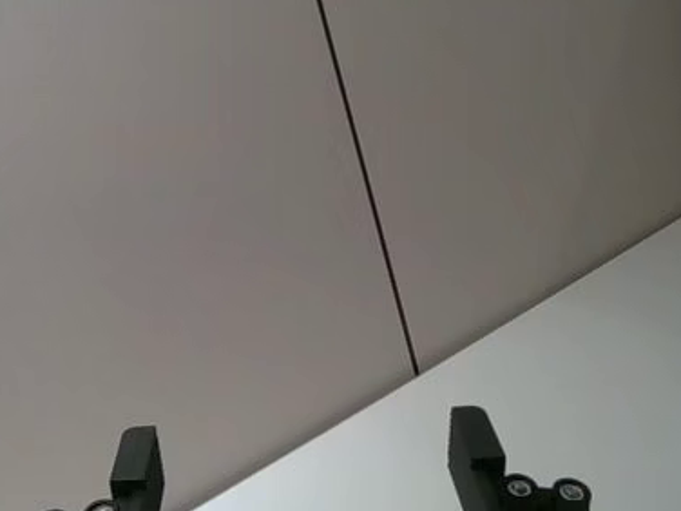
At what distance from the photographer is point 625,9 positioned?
0.662 m

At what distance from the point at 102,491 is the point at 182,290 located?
0.152m

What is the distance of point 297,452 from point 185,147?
246 mm

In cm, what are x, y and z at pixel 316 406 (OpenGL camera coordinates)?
(-2.1, -12.1, -58.5)

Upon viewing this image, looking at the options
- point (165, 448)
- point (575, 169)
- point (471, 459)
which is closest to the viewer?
point (471, 459)

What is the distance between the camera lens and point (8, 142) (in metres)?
0.421

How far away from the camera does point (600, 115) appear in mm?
677

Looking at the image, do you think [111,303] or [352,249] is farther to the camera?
[352,249]

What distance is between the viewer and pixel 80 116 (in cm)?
44.1

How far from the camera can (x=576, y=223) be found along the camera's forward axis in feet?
2.272

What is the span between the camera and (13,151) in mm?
424

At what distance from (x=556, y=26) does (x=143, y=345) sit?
17.24 inches

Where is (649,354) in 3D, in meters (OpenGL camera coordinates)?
(0.233, -0.074, -0.573)

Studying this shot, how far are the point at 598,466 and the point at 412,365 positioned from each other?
0.607ft

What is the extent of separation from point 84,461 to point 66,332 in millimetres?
95

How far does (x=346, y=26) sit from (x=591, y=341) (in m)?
0.319

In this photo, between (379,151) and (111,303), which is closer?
(111,303)

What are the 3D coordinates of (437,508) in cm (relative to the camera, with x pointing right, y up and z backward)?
(6.1, -16.1, -47.9)

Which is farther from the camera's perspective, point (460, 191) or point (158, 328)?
point (460, 191)

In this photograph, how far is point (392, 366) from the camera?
2.027ft

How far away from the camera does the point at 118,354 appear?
489mm

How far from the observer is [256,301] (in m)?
0.536

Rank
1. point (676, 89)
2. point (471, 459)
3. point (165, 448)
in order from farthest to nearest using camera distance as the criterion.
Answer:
point (676, 89), point (165, 448), point (471, 459)
